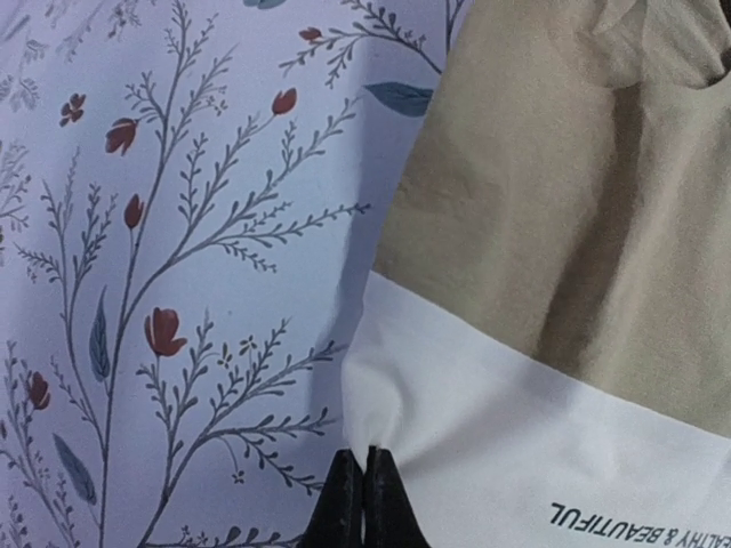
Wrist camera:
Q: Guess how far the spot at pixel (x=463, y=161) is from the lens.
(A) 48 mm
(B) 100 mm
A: (B) 100 mm
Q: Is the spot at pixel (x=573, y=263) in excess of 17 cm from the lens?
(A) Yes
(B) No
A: (B) No
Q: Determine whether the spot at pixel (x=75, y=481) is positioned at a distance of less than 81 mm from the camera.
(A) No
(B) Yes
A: (A) No
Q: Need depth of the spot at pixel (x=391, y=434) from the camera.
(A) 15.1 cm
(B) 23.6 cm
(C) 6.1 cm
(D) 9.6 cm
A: (D) 9.6 cm
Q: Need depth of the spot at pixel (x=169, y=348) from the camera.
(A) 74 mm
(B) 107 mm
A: (B) 107 mm
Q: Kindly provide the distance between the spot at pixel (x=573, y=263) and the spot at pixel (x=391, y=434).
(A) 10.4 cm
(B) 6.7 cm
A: (B) 6.7 cm
